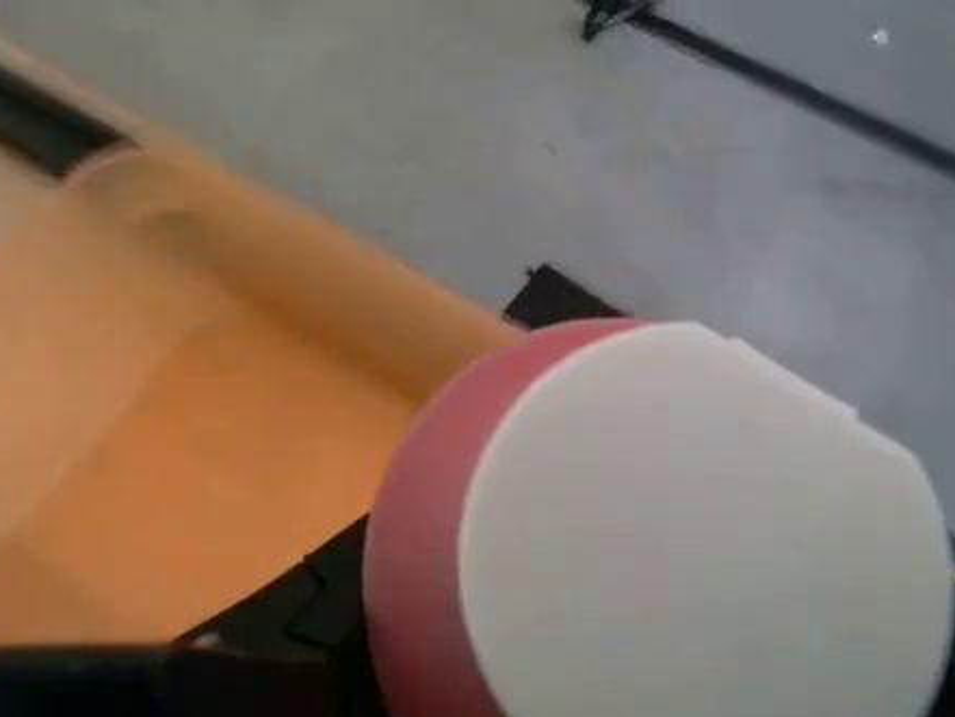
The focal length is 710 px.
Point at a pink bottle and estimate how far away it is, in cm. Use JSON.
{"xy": [672, 551], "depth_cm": 5.6}
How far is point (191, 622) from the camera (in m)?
0.194
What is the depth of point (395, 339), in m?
0.212
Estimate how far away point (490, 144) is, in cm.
133.5
